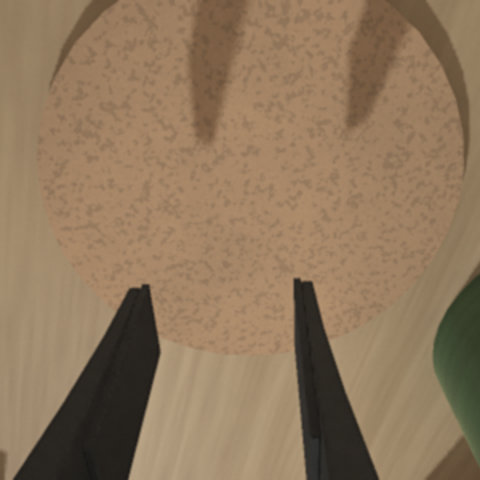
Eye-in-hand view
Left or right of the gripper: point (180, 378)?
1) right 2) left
2
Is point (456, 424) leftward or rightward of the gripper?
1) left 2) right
2
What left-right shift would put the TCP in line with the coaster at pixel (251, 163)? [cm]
right by 0.6 cm
